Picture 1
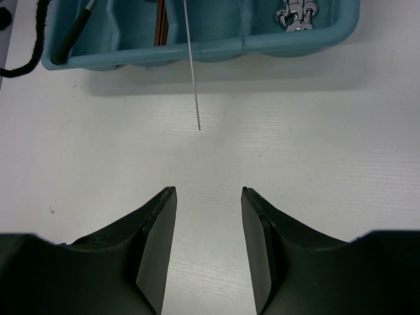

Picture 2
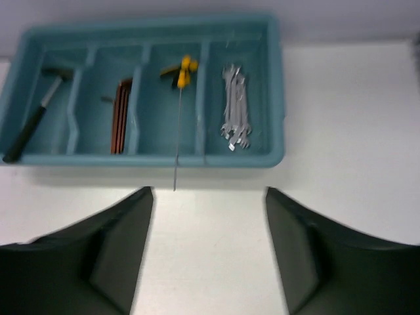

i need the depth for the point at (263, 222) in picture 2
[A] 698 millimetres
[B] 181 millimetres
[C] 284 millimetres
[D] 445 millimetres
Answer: [D]
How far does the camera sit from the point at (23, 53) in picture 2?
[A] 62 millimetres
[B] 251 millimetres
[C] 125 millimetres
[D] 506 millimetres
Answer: [D]
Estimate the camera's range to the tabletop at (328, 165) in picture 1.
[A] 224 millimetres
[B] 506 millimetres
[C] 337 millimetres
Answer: [C]
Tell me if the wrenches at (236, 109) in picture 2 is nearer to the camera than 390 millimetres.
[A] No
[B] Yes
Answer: [A]
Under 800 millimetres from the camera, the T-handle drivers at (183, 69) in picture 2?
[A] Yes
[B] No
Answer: [A]
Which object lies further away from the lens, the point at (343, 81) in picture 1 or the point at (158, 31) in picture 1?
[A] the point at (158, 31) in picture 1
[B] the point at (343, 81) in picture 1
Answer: [A]
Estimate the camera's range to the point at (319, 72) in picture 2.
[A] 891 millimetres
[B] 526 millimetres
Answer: [B]
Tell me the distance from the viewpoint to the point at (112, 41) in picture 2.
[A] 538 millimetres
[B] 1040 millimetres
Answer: [A]
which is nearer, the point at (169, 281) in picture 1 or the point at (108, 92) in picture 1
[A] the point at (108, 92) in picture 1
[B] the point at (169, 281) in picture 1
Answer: [B]
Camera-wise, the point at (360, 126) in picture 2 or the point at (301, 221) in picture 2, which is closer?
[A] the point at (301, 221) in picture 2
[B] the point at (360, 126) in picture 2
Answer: [A]
